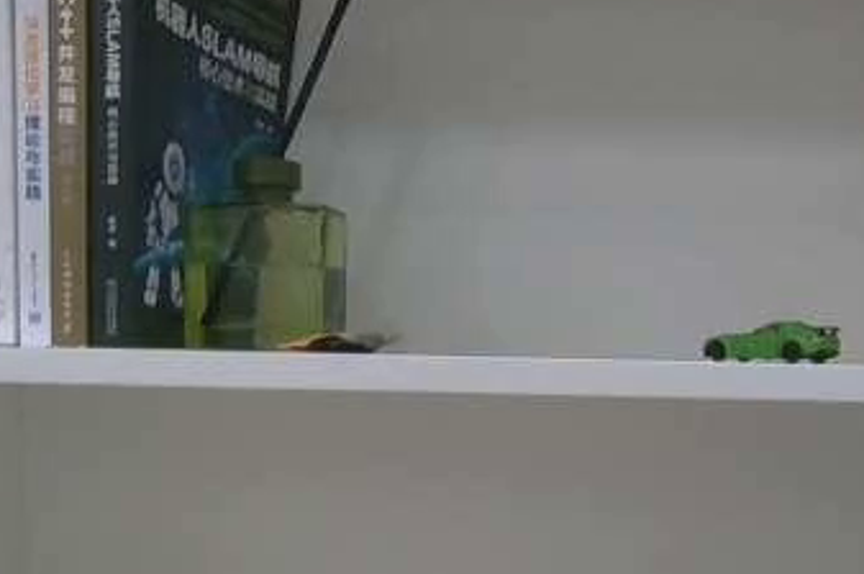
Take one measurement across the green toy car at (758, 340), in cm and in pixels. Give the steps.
Real span: about 7.9 cm
Opposite edges: (706, 340), (839, 340)
Span in pixels = 839 - 706 = 133 px
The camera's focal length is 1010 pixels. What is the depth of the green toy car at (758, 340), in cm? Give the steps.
Depth = focal length * real span / span in pixels = 1010 * 7.9 / 133 = 60.0 cm
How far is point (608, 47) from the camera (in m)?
0.726
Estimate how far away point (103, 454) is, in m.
0.751
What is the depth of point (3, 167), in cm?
55.0
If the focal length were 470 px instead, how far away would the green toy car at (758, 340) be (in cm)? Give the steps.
Depth = focal length * real span / span in pixels = 470 * 7.9 / 133 = 27.9 cm
